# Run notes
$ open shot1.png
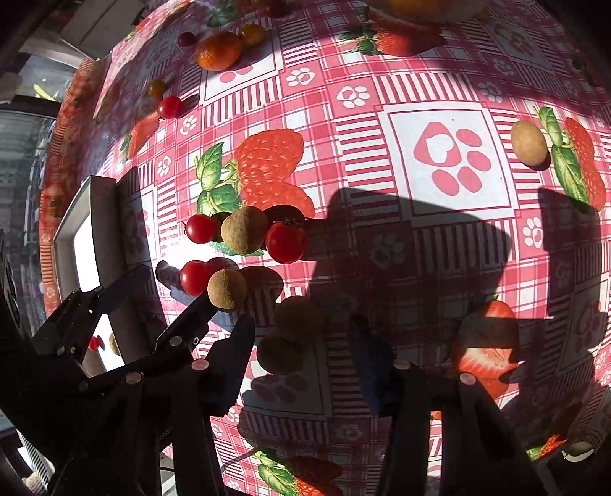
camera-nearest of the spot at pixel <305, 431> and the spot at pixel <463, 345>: the spot at pixel <463, 345>
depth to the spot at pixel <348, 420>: 12.9 cm
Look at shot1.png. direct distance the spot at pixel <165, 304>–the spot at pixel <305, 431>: 15.0 cm
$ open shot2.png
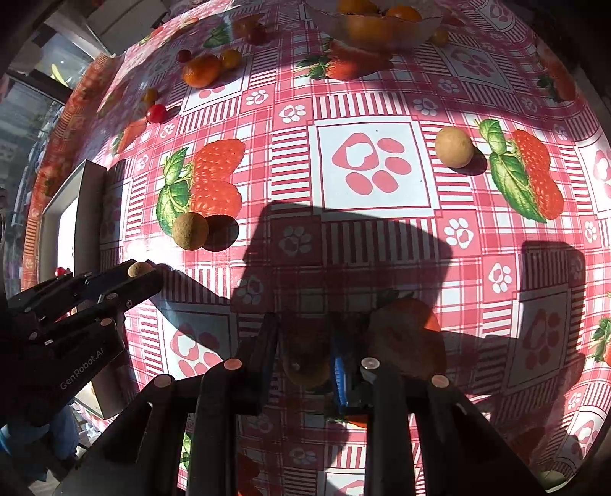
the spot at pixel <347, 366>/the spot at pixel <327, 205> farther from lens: the spot at pixel <327, 205>
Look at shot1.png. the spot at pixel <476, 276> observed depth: 10.0 cm
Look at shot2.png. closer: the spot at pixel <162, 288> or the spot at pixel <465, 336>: the spot at pixel <465, 336>
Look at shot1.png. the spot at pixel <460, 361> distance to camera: 10.4 cm
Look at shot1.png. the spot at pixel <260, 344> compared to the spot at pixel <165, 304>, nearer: the spot at pixel <260, 344>
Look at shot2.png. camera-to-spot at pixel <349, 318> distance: 12.5 cm
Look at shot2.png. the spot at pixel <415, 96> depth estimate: 12.4 cm
